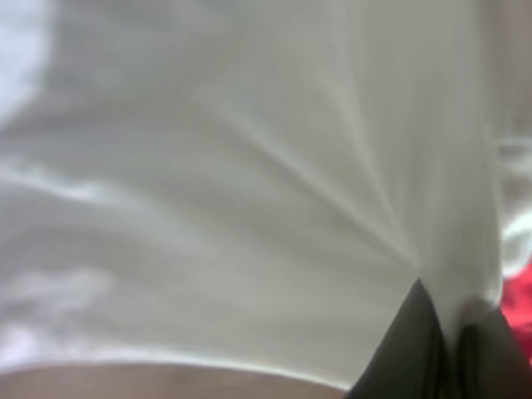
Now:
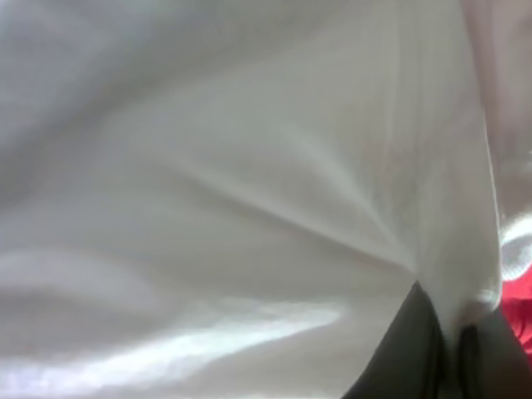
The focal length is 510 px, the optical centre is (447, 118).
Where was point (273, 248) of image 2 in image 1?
[349, 204]
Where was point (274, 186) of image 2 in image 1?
[357, 149]
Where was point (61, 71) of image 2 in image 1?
[188, 28]
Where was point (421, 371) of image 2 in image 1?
on the gripper
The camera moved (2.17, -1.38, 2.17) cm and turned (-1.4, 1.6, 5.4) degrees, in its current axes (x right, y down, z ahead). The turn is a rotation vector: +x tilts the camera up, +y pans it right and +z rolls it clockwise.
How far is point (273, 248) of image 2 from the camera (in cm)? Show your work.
Same point in image 1: (349, 204)
Lens distortion: small
Corrected for the turn = (349, 204) rotated by (1.4, -1.6, -5.4) degrees = (343, 201)
Parallax in x = 343 - 273 = 70 px
Pixels from centre = 343 - 447 = -104 px
Depth = (focal length * move right - pixels from centre * move ahead) / parallax = (510 * 2.17 - (-104) * 2.17) / 70 = (1106.7 - (-225.68)) / 70 = 1332.38 / 70 = 19.0 cm
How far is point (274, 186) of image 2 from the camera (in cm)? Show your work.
Same point in image 1: (357, 149)
Lens distortion: small
Corrected for the turn = (357, 149) rotated by (1.4, -1.6, -5.4) degrees = (345, 146)
Parallax in x = 345 - 274 = 71 px
Pixels from centre = 345 - 447 = -102 px
Depth = (focal length * move right - pixels from centre * move ahead) / parallax = (510 * 2.17 - (-102) * 2.17) / 71 = (1106.7 - (-221.34)) / 71 = 1328.04 / 71 = 18.7 cm
